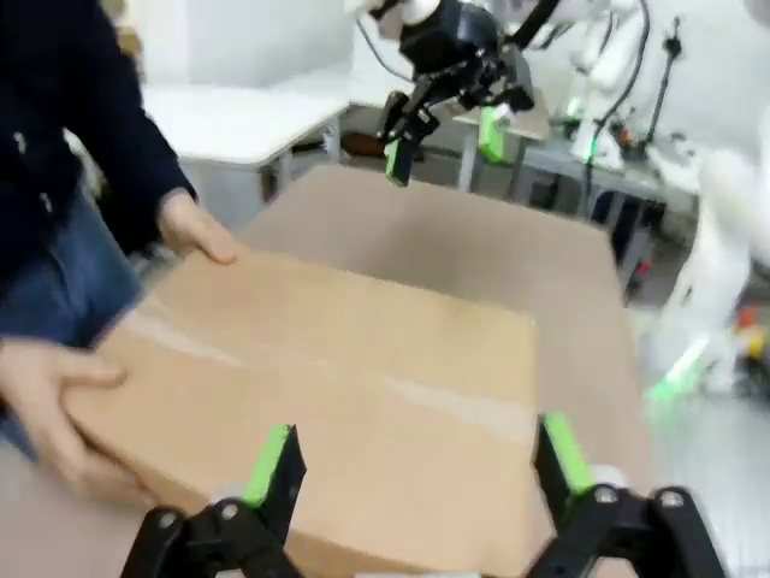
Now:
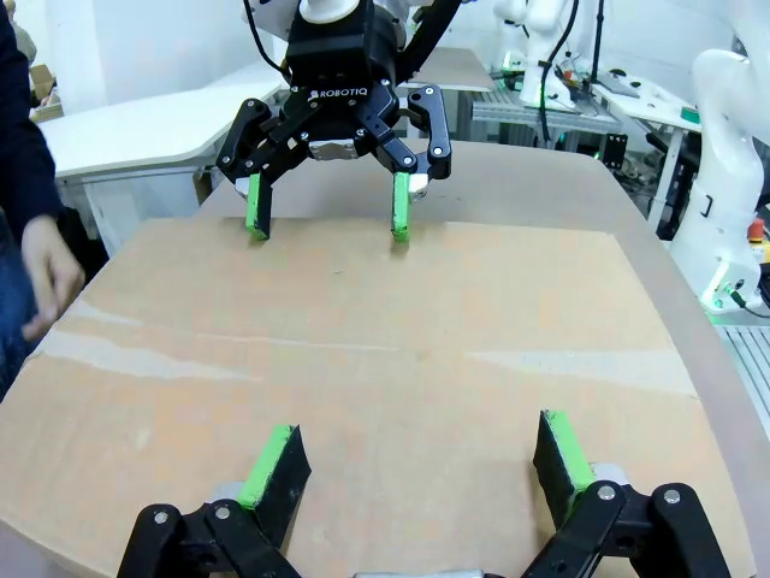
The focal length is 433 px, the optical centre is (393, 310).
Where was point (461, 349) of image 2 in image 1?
[371, 377]
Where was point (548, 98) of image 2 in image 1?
[596, 155]
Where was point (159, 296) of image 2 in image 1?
[206, 301]
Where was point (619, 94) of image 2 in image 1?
[669, 161]
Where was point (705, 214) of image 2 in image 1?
[682, 304]
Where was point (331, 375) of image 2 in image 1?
[293, 374]
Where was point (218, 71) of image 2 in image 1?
[299, 65]
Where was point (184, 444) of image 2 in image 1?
[204, 394]
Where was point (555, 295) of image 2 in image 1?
[451, 356]
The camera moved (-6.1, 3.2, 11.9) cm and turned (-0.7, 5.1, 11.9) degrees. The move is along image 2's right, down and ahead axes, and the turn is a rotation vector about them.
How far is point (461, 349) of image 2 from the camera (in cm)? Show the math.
In image 1: (371, 377)
Lens distortion: small
Corrected for the turn = (371, 377) rotated by (0.7, -5.1, -11.9) degrees = (346, 379)
Shift in x = 346 - 461 = -115 px
Pixels from centre = 346 - 393 = -47 px
Depth = (focal length · move right - pixels from centre · move ahead) / shift = (433 · (-6.1) - (-47) · 11.9) / (-115) = (-2641.3 - (-559.3)) / (-115) = -2082 / (-115) = 18.1 cm
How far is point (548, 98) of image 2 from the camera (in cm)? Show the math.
In image 1: (596, 155)
Lens distortion: too large to triangulate
Depth by eye ≈ 138.1 cm
